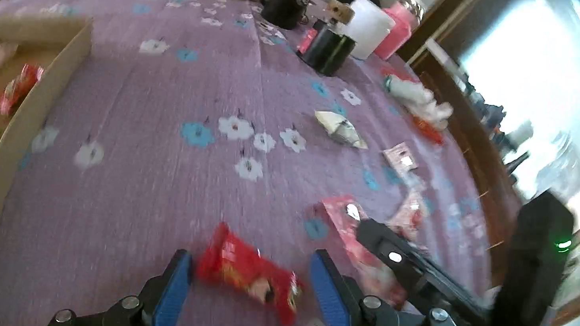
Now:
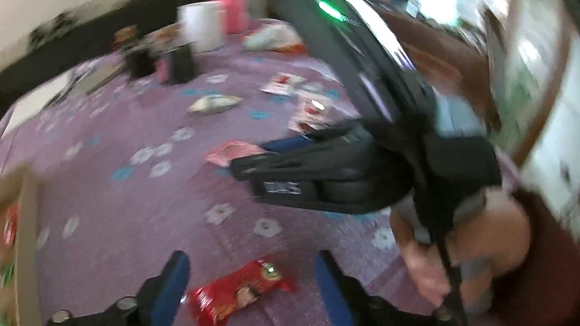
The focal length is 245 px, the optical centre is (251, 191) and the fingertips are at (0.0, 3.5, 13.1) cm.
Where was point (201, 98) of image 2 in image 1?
[330, 109]
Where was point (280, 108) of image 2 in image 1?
[387, 188]
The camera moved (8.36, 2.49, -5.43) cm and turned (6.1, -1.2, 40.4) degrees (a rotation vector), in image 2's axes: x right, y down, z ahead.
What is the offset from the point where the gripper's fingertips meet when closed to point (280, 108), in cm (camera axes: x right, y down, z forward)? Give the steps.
Match in image 1: (387, 188)
Lens distortion: too large to triangulate
Estimated depth ≈ 27.9 cm
Right of the camera ≈ 3.4 cm
Down from the camera ≈ -9.7 cm
From the fingertips = (right, down, depth) − fingertips = (3.4, -9.7, 27.9) − (0.0, 3.5, 13.1) = (3.4, -13.2, 14.8) cm
Between the fingers? no
